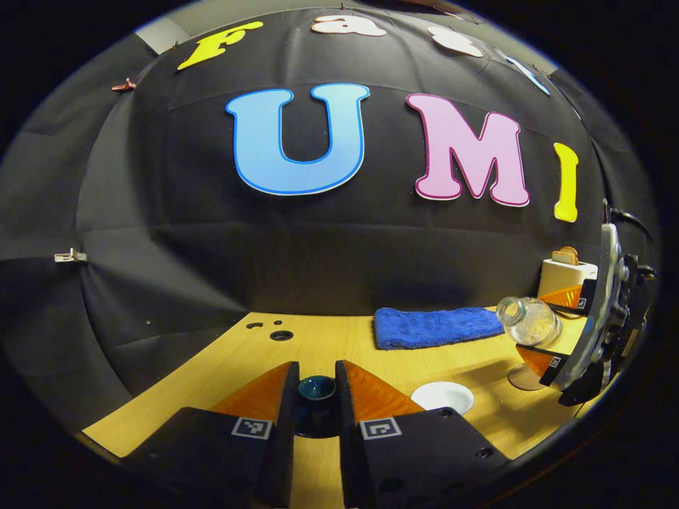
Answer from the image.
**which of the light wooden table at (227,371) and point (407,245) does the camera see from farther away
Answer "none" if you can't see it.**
Point (407,245) is the more distant one.

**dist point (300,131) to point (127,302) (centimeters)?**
Approximately 67.5 centimeters.

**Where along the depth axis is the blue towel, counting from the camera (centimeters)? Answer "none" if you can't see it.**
Estimated at 45.1 centimeters.

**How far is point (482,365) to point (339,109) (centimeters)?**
Best guess: 62.5 centimeters.

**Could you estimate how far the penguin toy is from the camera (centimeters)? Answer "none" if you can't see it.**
none

